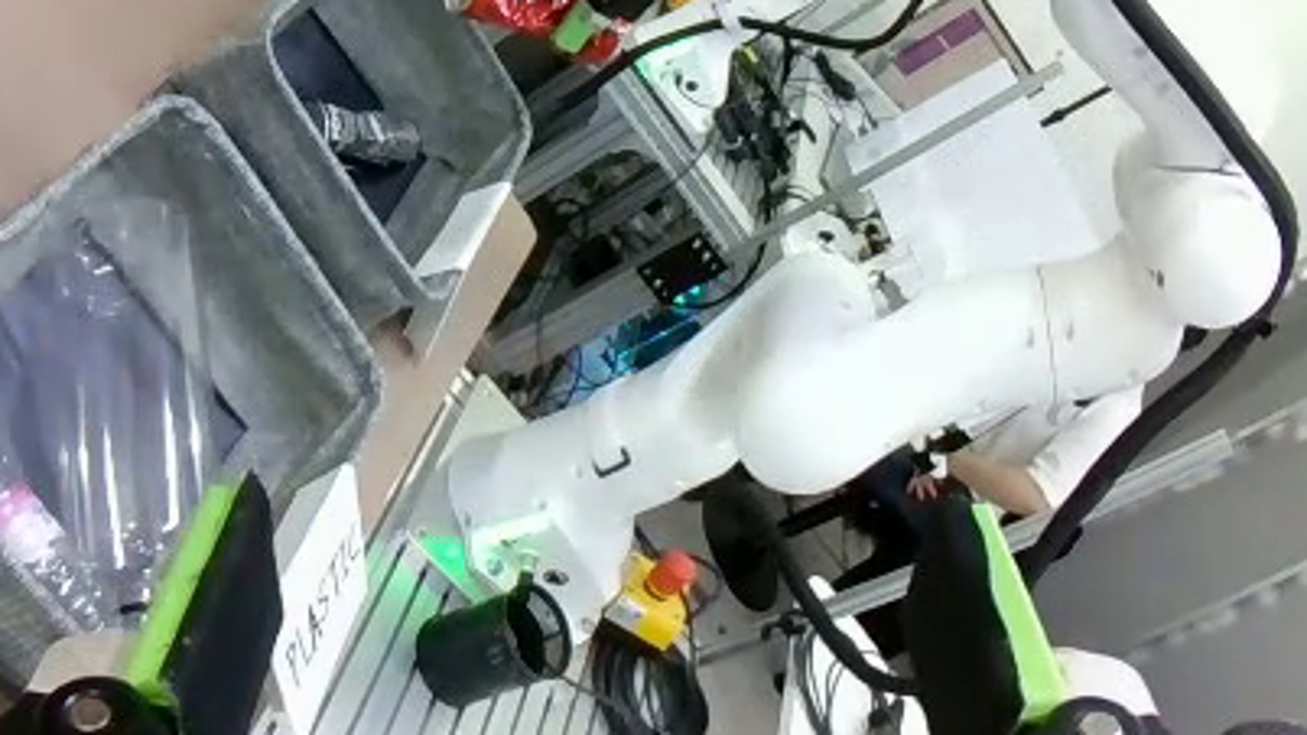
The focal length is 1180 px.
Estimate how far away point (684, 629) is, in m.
1.111
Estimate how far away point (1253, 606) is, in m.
2.446
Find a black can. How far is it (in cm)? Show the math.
Location: (505, 642)
Opposite edges: (424, 676), (563, 620)
Span in the image = √((563 - 424)² + (676 - 620)²) = 150 px
True span ≈ 12.4 cm
Distance = focal length × true span / span in the image = 1180 × 12.4 / 150 = 97.5 cm
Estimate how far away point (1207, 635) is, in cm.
248.7
